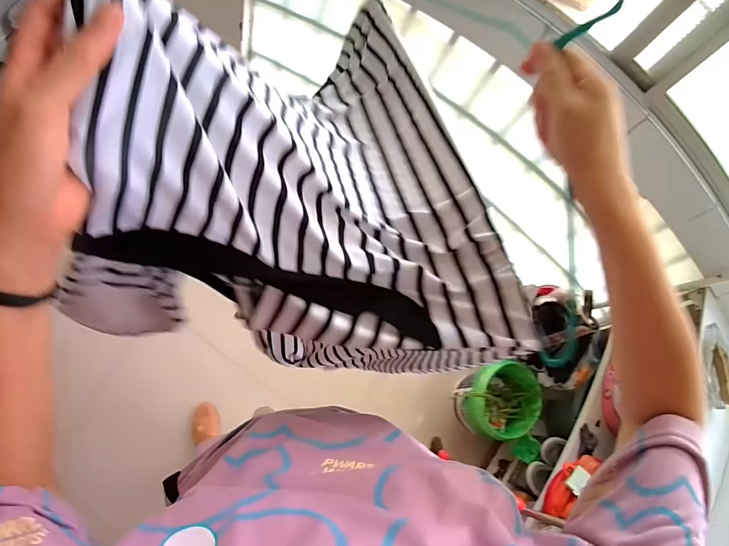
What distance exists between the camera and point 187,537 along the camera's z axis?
0.659ft

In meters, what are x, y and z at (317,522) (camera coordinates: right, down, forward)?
(-0.027, 0.153, 0.213)

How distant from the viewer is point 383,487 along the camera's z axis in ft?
0.852

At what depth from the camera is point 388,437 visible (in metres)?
0.355

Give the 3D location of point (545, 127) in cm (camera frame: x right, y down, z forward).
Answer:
(12.9, -10.6, 25.2)

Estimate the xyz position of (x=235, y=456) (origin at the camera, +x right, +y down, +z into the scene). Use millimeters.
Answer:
(-115, 164, 321)

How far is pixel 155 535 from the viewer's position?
0.658 ft

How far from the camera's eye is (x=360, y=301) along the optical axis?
1.090 feet

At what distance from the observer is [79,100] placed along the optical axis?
0.136 meters

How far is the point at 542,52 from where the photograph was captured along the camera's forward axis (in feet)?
0.798

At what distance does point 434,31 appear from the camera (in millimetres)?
893

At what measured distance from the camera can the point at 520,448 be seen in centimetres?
116.9

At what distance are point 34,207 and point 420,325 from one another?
0.287 m
